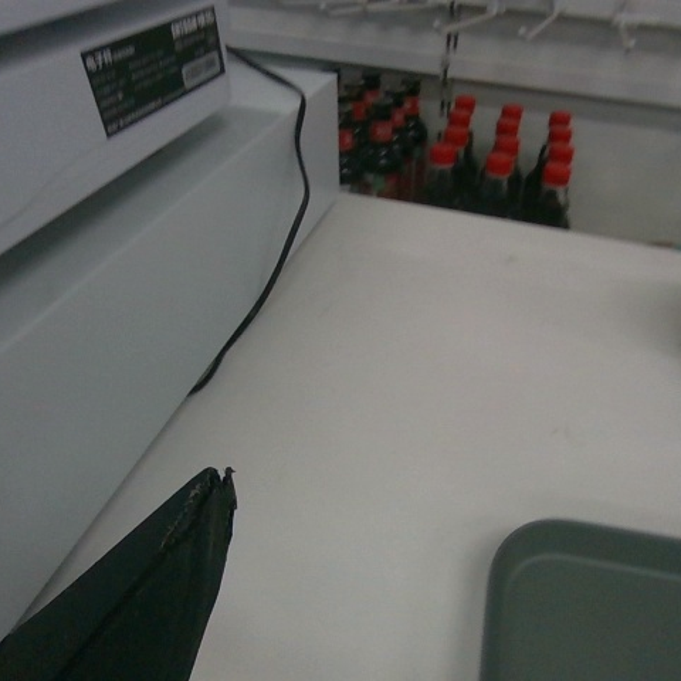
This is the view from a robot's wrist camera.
how much further does the gripper need to advance to be level with the grey boxy machine at 68,243
I need it in inches.

~6.0 in

In this wrist-cam shot, is the grey boxy machine at 68,243 on the left or the right side of the fingers?

left

